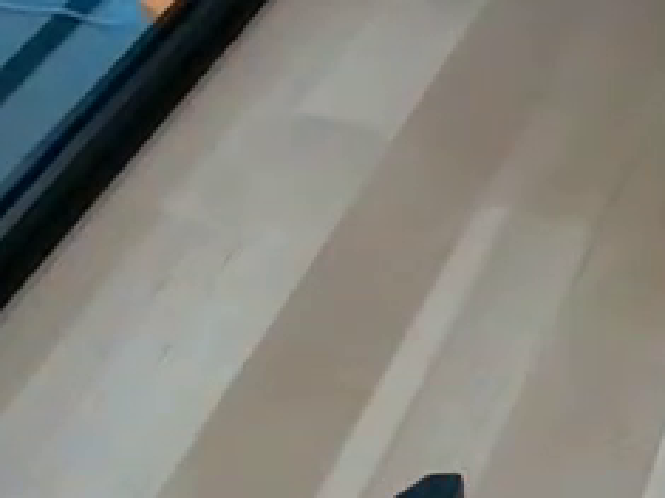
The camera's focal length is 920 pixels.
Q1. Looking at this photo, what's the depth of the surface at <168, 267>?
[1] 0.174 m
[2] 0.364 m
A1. 2

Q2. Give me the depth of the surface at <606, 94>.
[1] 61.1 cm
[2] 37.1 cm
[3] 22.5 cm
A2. 2

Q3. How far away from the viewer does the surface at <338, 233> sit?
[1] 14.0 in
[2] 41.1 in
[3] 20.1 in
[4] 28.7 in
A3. 1

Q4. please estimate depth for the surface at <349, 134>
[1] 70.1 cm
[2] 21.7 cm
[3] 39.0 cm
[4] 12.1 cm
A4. 3

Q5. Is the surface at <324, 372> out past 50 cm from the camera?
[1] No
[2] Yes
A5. 1

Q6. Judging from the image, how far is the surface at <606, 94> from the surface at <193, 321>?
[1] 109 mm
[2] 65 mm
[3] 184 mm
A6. 3

